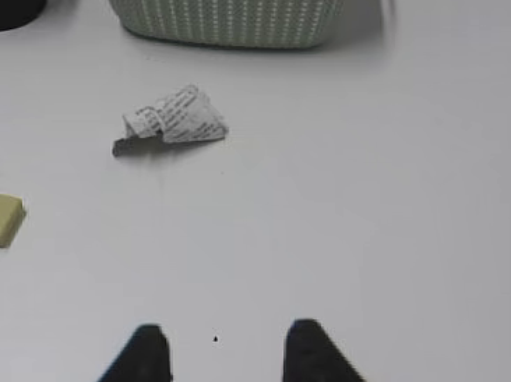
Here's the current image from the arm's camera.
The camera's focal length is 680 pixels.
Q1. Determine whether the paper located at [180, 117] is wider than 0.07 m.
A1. no

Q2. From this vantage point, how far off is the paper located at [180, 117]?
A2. 0.439 m

